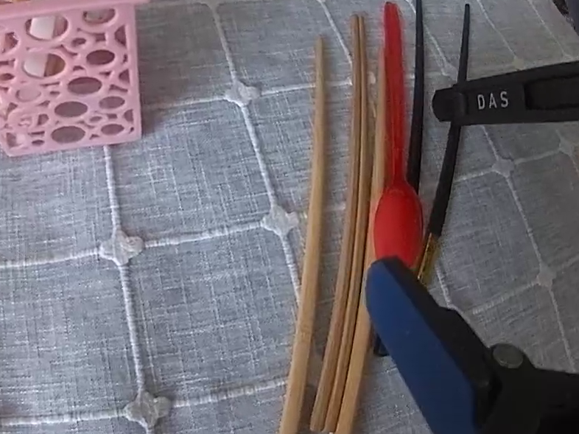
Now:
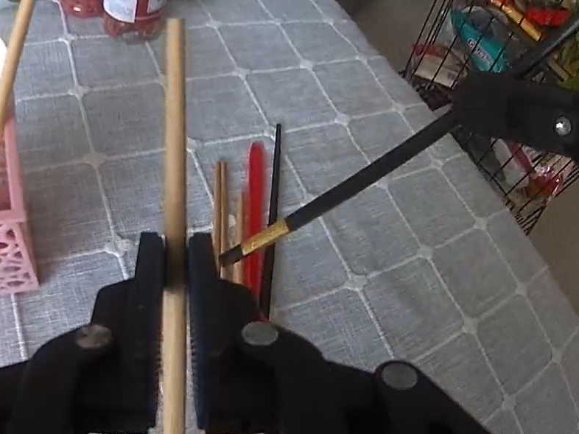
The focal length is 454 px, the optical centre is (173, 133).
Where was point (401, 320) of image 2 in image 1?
[547, 219]
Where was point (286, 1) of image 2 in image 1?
out of view
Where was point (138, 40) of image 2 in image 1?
out of view
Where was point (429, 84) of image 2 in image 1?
out of view
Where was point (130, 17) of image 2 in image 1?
out of view
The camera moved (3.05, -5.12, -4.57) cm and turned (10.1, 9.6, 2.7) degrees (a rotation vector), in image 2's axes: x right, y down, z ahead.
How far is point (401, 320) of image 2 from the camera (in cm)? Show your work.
Same point in image 1: (547, 219)
Lens distortion: too large to triangulate
Estimated depth ≈ 26.1 cm
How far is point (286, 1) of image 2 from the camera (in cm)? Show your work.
Same point in image 1: out of view, so can't triangulate
Estimated depth ≈ 49.8 cm
